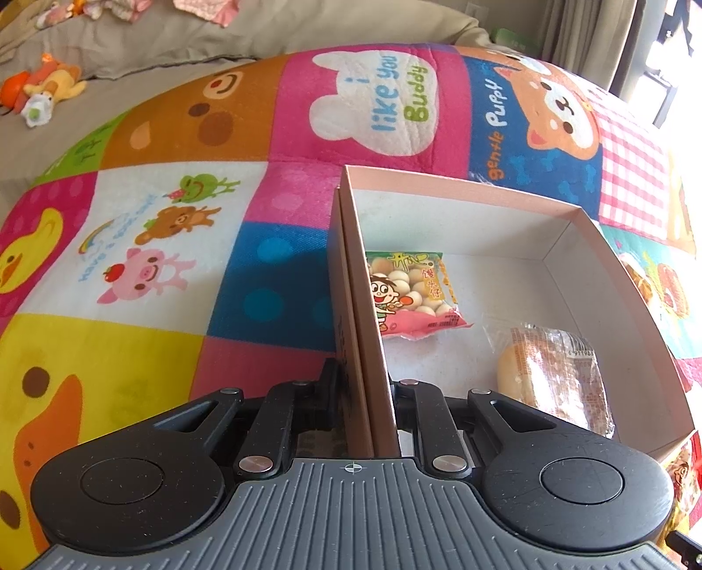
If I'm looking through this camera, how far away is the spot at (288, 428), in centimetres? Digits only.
7.2
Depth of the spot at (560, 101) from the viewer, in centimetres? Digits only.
30.3
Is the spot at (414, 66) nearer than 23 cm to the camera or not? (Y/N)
N
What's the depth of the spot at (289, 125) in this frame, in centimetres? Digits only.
28.1
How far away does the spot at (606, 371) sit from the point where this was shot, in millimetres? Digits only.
173
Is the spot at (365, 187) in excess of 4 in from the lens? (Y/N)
Y
